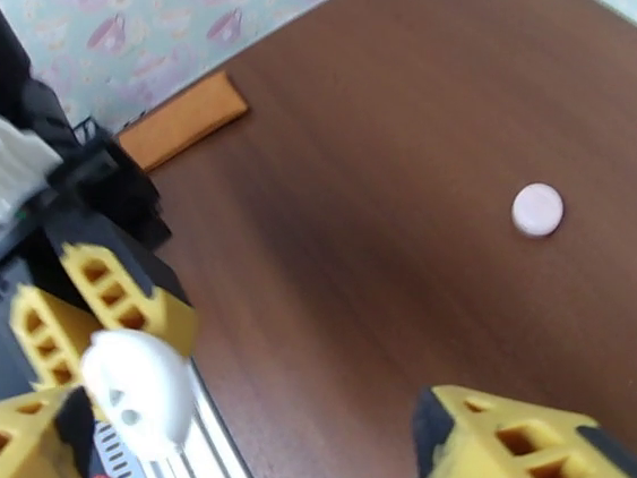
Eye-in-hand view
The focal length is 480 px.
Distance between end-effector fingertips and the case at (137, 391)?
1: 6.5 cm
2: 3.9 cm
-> 1
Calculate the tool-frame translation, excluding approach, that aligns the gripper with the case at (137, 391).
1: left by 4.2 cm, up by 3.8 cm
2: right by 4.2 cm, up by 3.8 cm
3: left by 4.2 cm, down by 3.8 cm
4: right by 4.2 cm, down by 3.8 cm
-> 3
